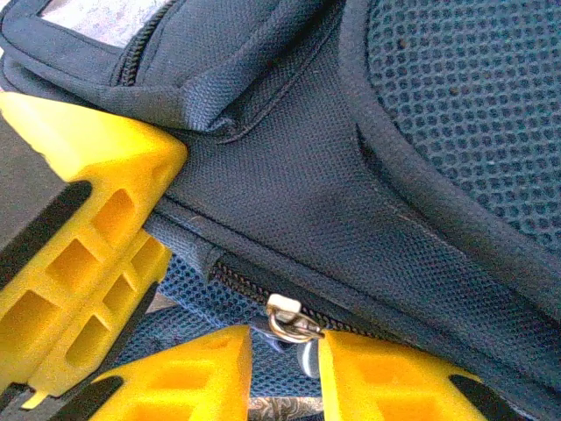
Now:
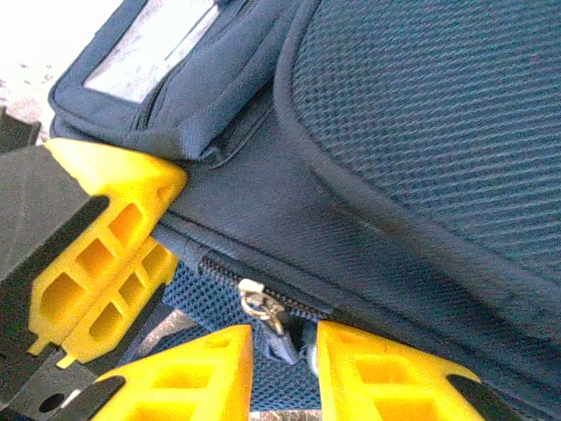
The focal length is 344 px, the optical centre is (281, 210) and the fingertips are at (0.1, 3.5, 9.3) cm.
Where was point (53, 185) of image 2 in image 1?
[8, 164]
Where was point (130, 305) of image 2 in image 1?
[116, 315]
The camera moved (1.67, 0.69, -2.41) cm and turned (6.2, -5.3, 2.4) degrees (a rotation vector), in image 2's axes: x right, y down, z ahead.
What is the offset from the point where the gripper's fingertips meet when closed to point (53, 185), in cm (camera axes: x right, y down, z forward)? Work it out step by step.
In image 1: (8, 164)
Lens distortion: small
Without the rotation = (8, 164) rotated by (-6.2, 5.3, -2.4) degrees = (57, 213)
Disparity in y = 213 − 185 = 28 px
Pixels from centre = 213 − 210 = 3 px
Depth = (focal length × move down − pixels from centre × move ahead) ÷ disparity = (344 × 0.69 − 3 × (-2.41)) ÷ 28 = (237.36 − (-7.23)) ÷ 28 = 244.59 ÷ 28 = 8.7 cm
Right of the camera = (x − centre x) × depth ÷ focal length = (53 − 281) × 8.7 ÷ 344 = -5.8 cm
Down from the camera = (y − centre y) × depth ÷ focal length = (185 − 210) × 8.7 ÷ 344 = -0.6 cm
From the fingertips = (right, down, depth) − fingertips = (-5.8, -0.6, 8.7) − (0.1, 3.5, 9.3) = (-5.9, -4.1, -0.6) cm
Would closing now pinch that exact spot? no
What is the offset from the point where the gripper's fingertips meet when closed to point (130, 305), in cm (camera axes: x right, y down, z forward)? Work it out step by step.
In image 1: (116, 315)
Lens distortion: small
Without the rotation = (116, 315) rotated by (-6.2, 5.3, -2.4) degrees = (153, 359)
Disparity in y = 359 − 305 = 54 px
Pixels from centre = 359 − 210 = 149 px
Depth = (focal length × move down − pixels from centre × move ahead) ÷ disparity = (344 × 0.69 − 149 × (-2.41)) ÷ 54 = (237.36 − (-359.09)) ÷ 54 = 596.45 ÷ 54 = 11.0 cm
Right of the camera = (x − centre x) × depth ÷ focal length = (130 − 281) × 11.0 ÷ 344 = -4.8 cm
Down from the camera = (y − centre y) × depth ÷ focal length = (305 − 210) × 11.0 ÷ 344 = 3.0 cm
From the fingertips = (right, down, depth) − fingertips = (-4.8, 3.0, 11.0) − (0.1, 3.5, 9.3) = (-4.9, -0.5, 1.7) cm
Would closing now pinch that exact spot? no
